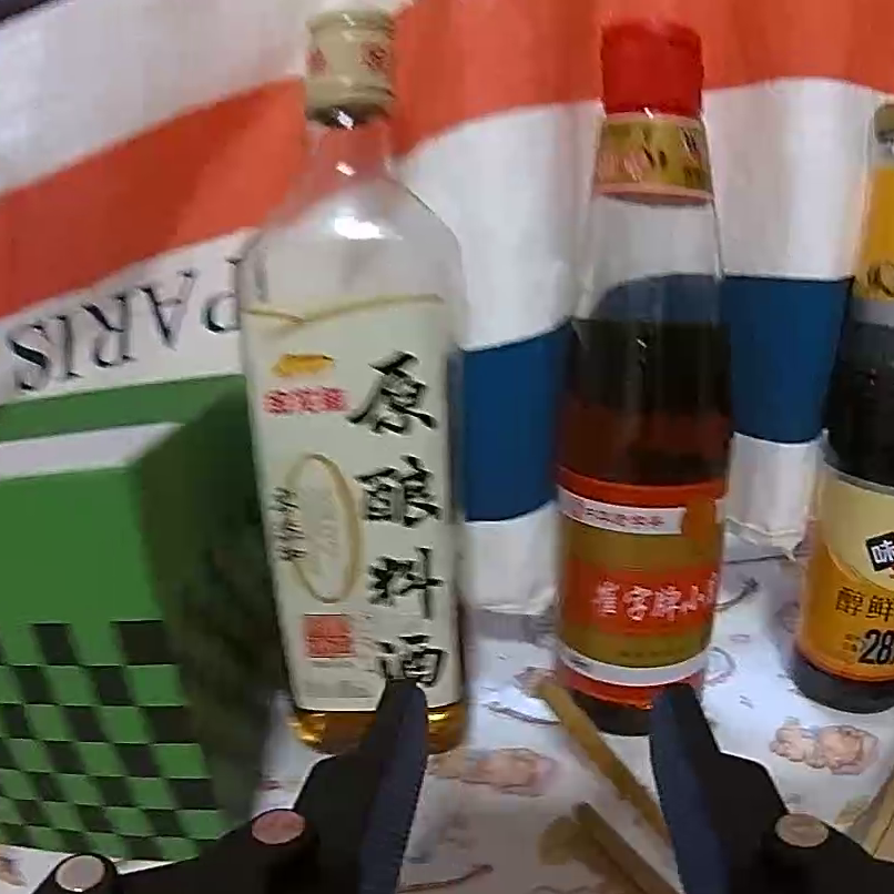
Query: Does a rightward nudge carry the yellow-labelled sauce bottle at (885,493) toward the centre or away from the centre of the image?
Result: away from the centre
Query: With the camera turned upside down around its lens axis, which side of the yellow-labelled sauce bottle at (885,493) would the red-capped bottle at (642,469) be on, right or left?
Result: right
